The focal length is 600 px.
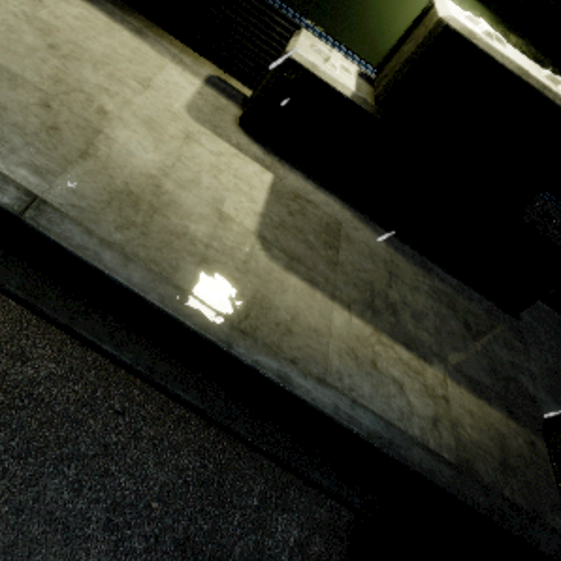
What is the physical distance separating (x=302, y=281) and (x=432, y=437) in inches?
63.9

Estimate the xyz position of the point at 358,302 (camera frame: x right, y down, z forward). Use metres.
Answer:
(0.67, 0.21, 5.78)

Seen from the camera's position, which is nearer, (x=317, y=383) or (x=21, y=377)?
(x=21, y=377)

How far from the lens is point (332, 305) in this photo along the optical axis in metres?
5.45

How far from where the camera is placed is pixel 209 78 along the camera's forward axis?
7.29 meters

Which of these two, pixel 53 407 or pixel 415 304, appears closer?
pixel 53 407

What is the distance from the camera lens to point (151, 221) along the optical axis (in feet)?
15.3

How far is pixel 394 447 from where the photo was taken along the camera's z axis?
459 centimetres

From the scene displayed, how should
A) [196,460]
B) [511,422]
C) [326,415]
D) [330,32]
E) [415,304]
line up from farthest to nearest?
[330,32] > [415,304] > [511,422] > [326,415] > [196,460]

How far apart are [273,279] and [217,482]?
6.42ft

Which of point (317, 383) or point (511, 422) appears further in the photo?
point (511, 422)

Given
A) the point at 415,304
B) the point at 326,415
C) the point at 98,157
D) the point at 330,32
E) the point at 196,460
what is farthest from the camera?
the point at 330,32

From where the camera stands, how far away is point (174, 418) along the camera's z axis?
3835 millimetres

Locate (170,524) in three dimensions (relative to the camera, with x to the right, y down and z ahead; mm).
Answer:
(-623, 1388, 3306)

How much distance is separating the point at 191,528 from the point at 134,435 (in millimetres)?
630

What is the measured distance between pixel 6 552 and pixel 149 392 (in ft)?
4.66

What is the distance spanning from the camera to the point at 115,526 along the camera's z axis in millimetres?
3080

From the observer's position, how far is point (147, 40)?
697 cm

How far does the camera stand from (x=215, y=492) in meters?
3.66

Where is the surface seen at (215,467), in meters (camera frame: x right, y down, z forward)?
(-0.42, 1.20, 3.79)

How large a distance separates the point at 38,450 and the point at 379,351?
3.18 m

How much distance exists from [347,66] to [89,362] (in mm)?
4571

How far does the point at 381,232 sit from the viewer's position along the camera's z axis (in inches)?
282
